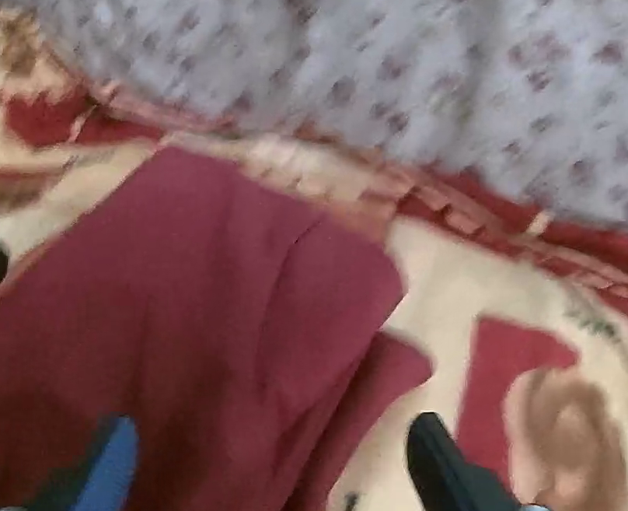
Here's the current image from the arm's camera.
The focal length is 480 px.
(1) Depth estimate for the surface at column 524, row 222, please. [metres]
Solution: 0.428 m
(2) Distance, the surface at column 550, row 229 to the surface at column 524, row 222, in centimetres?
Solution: 2.8 cm
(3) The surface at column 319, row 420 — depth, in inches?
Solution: 7.8 in
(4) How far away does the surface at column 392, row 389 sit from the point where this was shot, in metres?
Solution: 0.233 m
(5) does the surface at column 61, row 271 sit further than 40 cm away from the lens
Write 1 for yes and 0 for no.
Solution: 0
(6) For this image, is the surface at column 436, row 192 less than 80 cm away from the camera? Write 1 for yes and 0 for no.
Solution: 1
